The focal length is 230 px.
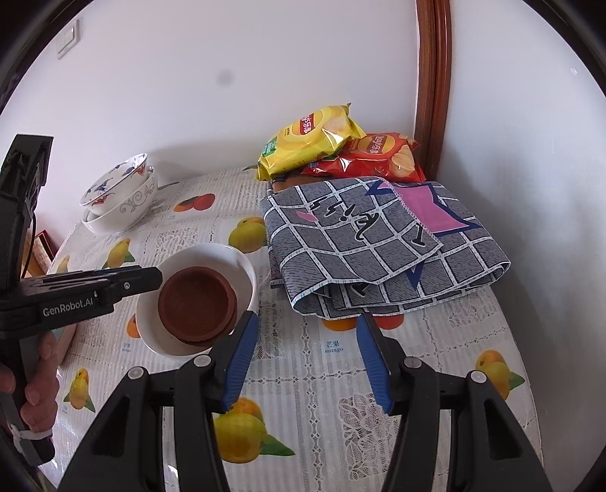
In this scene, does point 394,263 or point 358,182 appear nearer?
point 394,263

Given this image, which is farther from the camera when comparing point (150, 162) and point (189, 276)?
point (150, 162)

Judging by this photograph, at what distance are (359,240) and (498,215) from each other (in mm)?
298

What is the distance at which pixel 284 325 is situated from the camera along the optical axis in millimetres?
221

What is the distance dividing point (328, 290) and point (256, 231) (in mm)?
144

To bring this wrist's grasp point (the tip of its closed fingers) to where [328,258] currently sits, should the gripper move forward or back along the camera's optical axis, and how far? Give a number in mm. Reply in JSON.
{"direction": "forward", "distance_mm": 83}

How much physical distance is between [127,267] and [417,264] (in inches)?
10.89

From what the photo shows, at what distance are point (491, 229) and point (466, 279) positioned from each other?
23.8 cm

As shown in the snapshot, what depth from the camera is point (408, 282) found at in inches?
8.72

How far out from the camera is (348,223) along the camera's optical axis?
0.266 m

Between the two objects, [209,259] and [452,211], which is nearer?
[209,259]

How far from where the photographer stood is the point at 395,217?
26.7 centimetres

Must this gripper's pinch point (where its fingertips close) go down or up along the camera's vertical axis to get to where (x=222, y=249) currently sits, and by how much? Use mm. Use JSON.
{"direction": "up", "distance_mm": 45}

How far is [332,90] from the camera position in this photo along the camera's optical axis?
385 millimetres

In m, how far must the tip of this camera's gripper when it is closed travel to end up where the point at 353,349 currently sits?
0.095

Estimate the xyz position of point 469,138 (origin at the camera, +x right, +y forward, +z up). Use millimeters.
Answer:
(317, 332, 234)

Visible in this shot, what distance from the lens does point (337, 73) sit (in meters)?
0.358

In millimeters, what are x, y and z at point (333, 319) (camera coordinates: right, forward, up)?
(25, 218, -59)

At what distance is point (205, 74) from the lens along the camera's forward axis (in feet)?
1.053

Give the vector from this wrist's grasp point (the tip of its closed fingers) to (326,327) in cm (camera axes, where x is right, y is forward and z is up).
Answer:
(1.7, 8.6, -3.0)

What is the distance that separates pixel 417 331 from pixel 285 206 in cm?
20.4

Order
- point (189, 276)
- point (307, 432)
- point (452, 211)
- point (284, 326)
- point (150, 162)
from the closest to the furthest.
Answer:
1. point (307, 432)
2. point (189, 276)
3. point (284, 326)
4. point (452, 211)
5. point (150, 162)

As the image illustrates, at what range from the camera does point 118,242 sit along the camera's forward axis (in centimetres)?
33.6

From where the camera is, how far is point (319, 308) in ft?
0.659

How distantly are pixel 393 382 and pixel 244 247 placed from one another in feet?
0.867

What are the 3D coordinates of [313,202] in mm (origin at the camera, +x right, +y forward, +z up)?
(7, 283, 69)

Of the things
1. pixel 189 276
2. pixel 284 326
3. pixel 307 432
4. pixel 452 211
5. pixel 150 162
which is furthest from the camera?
pixel 150 162
